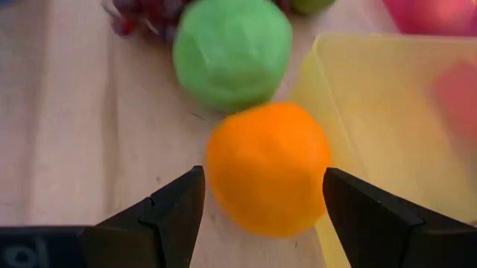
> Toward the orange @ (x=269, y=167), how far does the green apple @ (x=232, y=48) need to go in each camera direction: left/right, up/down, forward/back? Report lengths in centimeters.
right: 1.7, down: 6.1, back: 2.0
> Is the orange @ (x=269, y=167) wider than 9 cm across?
No.
